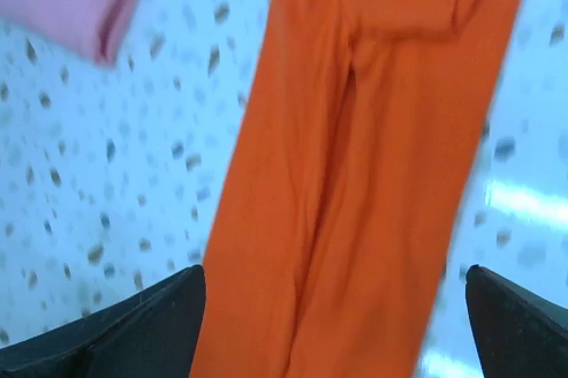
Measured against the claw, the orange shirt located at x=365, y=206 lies right.
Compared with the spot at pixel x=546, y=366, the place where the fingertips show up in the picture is higher.
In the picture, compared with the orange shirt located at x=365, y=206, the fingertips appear lower.
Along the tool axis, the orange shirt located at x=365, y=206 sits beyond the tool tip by 15.3 cm.
